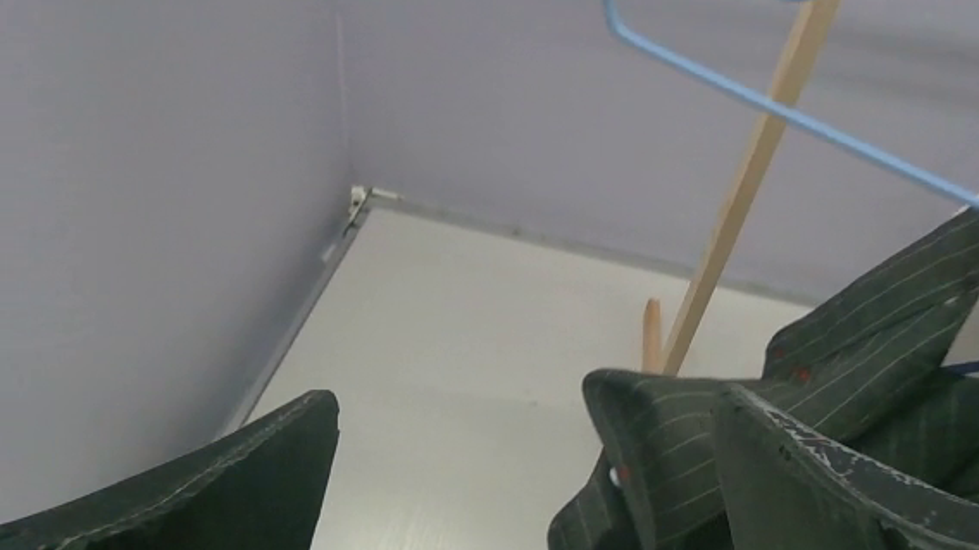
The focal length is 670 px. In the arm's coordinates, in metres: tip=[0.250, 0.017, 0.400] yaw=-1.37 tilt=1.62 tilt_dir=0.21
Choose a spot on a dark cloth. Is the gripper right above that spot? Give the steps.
Dark cloth: at (952, 443)
Where the gripper would land: below the image
Error right in the image ~ 0.166 m
Error up in the image ~ 0.045 m
Image right, in the arm's axes = (cos(yaw), sin(yaw)) = (cos(-1.37), sin(-1.37)) = (0.199, -0.980)
Image up, in the arm's axes = (-sin(yaw), cos(yaw)) = (0.980, 0.199)
Move = error right * image right + error up * image up = 0.166 * (0.199, -0.980) + 0.045 * (0.980, 0.199) = (0.077, -0.154) m
New position = tip + move = (0.250, 0.017) + (0.077, -0.154) = (0.327, -0.137) m
Length of the move = sqrt(0.077**2 + (-0.154)**2) = 0.172 m
Lined up (within 0.02 m)? 0.172 >= 0.02, so no
